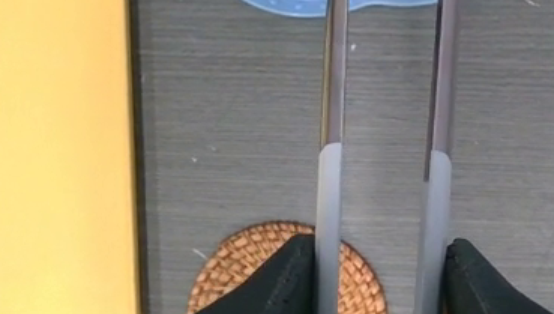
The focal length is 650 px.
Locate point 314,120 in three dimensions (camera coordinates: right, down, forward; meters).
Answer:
(0.021, -0.019, 0.345)

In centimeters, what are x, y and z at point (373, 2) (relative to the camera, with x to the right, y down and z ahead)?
(4.8, -7.6, 31.9)

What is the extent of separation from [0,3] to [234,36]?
12.5cm

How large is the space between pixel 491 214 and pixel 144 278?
7.44 inches

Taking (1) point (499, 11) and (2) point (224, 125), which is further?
(2) point (224, 125)

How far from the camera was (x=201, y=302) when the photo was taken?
354mm

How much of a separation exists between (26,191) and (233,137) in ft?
0.379

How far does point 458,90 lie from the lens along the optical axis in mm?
330

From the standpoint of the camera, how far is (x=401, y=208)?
13.27 inches

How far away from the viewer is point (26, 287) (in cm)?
37.6

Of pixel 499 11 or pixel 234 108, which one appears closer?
pixel 499 11

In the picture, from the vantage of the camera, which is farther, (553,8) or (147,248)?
(147,248)

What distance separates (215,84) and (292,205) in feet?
0.246

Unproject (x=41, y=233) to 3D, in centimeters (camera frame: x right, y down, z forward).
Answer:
(-12.4, 4.1, 37.3)

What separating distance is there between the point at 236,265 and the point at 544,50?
197 mm

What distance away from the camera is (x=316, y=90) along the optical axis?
13.54 inches

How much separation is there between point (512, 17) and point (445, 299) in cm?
23.1

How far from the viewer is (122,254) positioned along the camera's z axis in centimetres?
36.5

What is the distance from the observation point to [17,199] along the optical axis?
375 millimetres

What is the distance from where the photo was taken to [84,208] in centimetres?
36.8

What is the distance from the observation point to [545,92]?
321 millimetres
